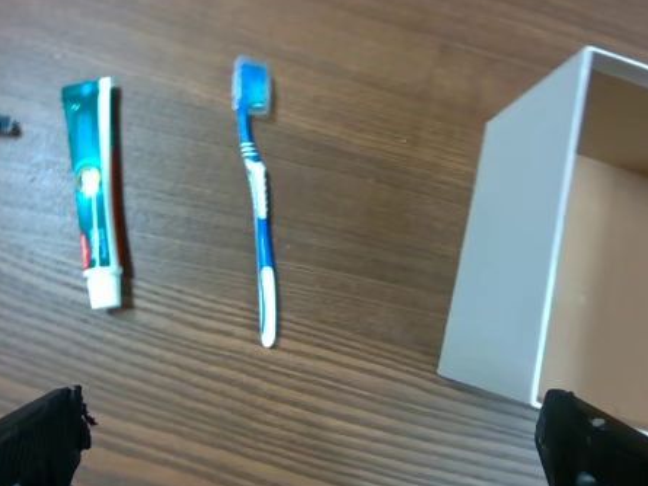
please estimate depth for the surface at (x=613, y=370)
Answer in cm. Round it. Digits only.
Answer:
33
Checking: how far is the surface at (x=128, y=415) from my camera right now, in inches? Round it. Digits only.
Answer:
11
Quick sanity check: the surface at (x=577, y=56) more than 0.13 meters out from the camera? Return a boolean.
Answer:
True
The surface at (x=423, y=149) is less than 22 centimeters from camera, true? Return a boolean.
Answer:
False
